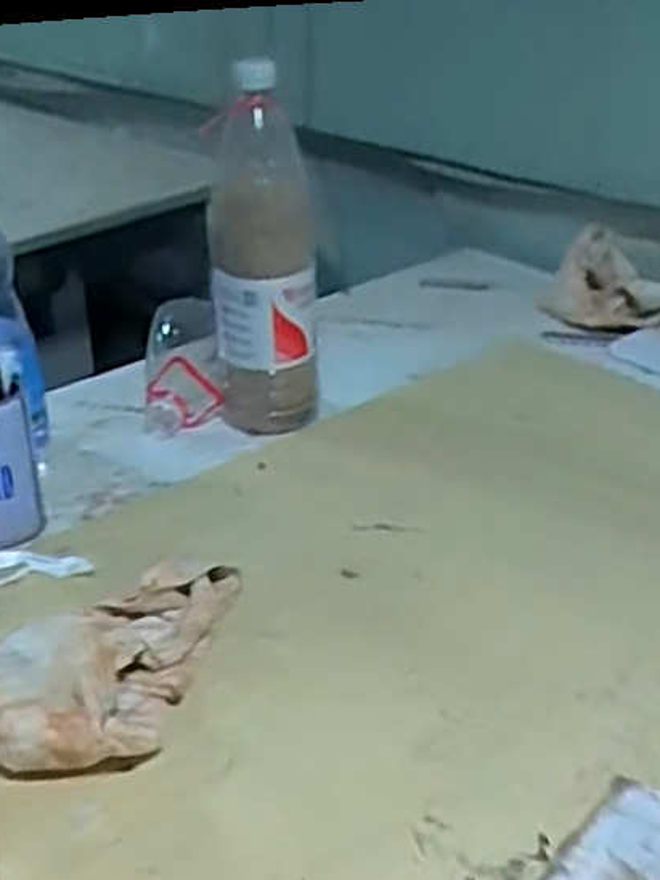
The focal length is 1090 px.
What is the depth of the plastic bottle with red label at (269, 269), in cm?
85.8
